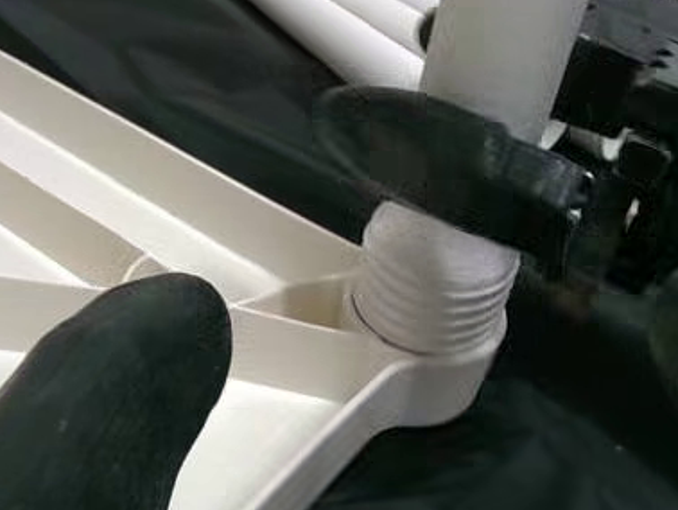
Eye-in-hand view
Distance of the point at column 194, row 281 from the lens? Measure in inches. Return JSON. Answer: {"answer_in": 3.8}
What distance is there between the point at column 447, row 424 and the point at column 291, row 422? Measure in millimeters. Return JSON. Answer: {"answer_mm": 51}
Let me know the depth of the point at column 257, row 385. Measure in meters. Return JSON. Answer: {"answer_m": 0.208}
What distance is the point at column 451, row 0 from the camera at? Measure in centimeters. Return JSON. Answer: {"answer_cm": 17.5}
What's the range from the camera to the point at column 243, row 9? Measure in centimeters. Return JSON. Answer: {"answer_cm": 41.9}
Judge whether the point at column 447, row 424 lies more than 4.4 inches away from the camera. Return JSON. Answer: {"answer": true}
